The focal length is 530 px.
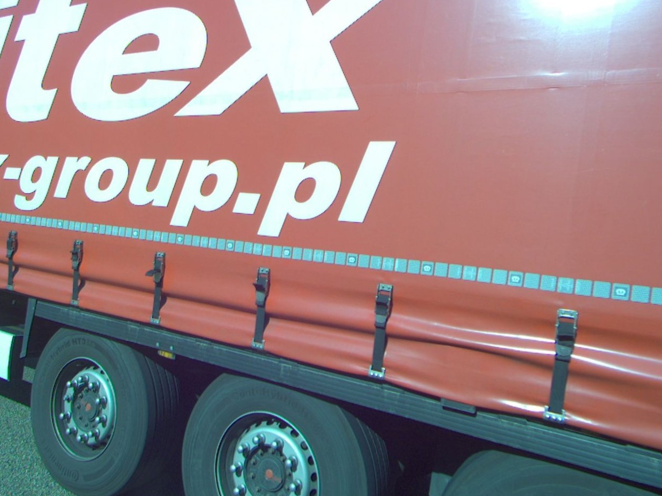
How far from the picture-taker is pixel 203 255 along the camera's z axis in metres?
2.91

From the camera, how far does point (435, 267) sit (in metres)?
2.10

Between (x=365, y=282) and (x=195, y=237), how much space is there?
870 millimetres

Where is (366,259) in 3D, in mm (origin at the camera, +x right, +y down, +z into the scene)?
(142, 46, 2191)

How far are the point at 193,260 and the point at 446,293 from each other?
149cm

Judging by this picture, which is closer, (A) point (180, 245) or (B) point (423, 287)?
(B) point (423, 287)

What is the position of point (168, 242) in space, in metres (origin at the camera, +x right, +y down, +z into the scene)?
(-0.82, -0.03, 2.61)

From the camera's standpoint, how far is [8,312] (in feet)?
13.0

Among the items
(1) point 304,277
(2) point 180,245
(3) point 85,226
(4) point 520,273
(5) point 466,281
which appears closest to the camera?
(5) point 466,281

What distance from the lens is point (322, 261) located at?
7.36ft

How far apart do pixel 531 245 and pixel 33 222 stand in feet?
9.35

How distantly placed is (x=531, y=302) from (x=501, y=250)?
0.25 meters

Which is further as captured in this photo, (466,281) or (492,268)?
(492,268)

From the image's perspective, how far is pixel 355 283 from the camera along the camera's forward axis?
2.70m

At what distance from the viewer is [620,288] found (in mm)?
1828

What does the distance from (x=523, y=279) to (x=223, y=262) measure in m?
1.57

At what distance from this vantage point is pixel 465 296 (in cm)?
246

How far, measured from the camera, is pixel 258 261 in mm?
2682

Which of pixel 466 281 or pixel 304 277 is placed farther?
pixel 304 277

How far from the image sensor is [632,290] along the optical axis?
6.12 ft

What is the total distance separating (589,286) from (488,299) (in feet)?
1.92

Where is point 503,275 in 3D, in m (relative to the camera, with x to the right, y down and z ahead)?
(0.76, 0.12, 2.42)

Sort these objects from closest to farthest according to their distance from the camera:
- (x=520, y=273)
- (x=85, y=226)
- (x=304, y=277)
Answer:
(x=520, y=273), (x=304, y=277), (x=85, y=226)
